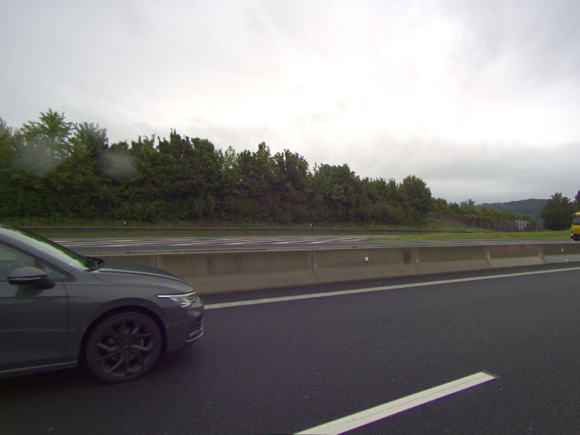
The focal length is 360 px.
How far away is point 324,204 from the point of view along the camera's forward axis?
57.6 metres

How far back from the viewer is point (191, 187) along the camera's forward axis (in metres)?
42.4

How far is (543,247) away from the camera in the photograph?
14.0 meters

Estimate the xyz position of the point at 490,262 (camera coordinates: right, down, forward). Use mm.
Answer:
(6739, 1444, 11898)

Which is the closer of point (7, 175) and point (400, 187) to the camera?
point (7, 175)

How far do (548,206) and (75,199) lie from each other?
8382 centimetres

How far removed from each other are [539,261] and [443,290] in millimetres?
8539

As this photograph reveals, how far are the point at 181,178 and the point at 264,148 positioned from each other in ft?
48.4

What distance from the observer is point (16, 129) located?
36.8m

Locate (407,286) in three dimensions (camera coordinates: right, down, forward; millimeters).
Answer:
(2670, 1519, 8084)

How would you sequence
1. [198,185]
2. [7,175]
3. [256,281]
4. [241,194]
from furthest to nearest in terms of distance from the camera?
[241,194], [198,185], [7,175], [256,281]

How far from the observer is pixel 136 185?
39.0m

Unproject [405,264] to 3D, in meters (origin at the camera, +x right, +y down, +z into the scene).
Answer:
(3.24, 1.26, 9.99)

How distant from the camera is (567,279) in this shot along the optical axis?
9533 millimetres

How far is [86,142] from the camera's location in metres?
39.4

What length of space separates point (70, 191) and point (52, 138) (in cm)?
539

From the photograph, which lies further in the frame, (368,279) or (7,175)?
(7,175)

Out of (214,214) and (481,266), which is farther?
(214,214)

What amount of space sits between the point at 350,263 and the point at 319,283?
1225mm

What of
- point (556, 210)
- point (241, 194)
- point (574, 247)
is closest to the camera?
point (574, 247)

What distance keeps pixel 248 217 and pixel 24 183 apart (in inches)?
950

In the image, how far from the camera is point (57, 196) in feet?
115

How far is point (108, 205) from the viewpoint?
122 feet
